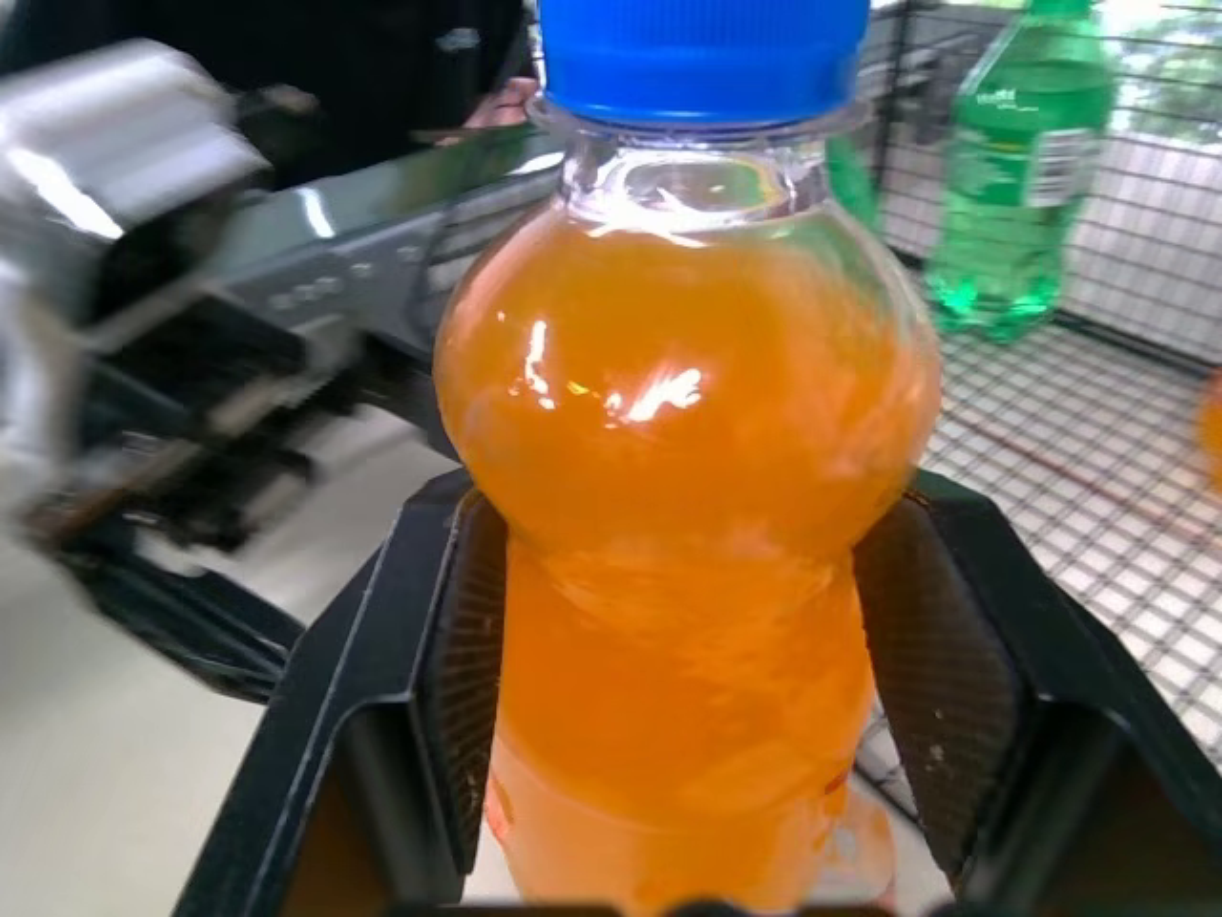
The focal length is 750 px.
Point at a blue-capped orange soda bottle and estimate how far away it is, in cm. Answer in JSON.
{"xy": [678, 518], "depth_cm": 7.1}
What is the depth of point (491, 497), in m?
0.080
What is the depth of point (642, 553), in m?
0.074
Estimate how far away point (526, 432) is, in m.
0.073
